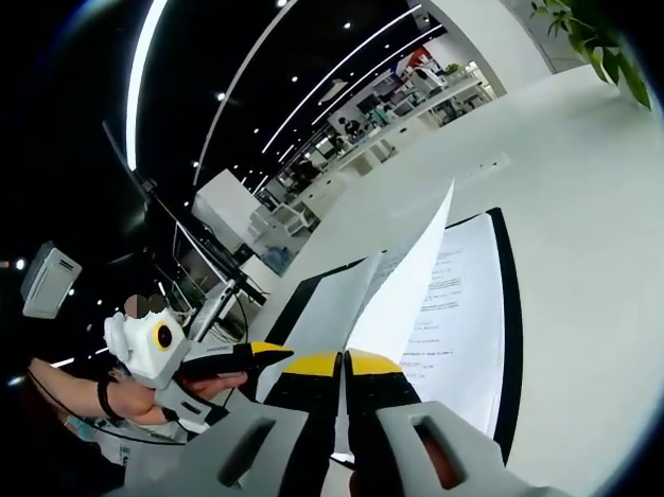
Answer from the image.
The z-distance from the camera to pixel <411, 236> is 34.7 cm.
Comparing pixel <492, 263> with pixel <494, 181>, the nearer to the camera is pixel <492, 263>.
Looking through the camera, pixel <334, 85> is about 489.5 cm away.
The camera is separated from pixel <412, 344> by 18.9 cm.
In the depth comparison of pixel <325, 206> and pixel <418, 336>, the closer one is pixel <418, 336>.
